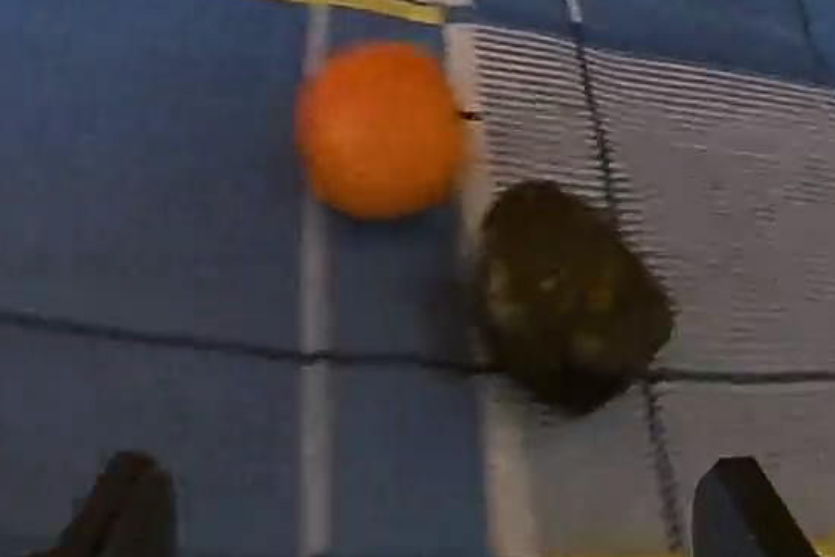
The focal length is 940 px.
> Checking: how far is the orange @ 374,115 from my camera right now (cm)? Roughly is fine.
20
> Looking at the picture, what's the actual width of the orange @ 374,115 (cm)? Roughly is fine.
3
